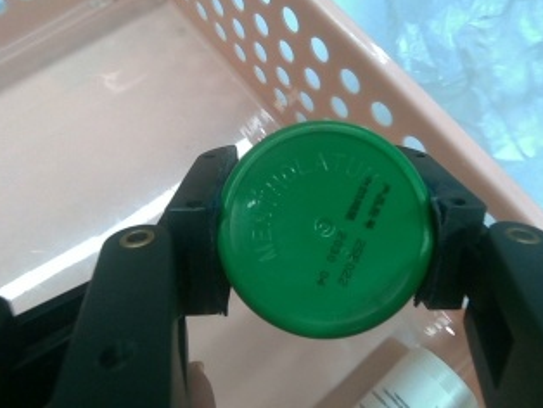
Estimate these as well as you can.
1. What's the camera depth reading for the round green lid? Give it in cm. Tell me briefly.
Around 7.8 centimetres.
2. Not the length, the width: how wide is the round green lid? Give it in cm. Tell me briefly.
Best guess: 4.4 centimetres.
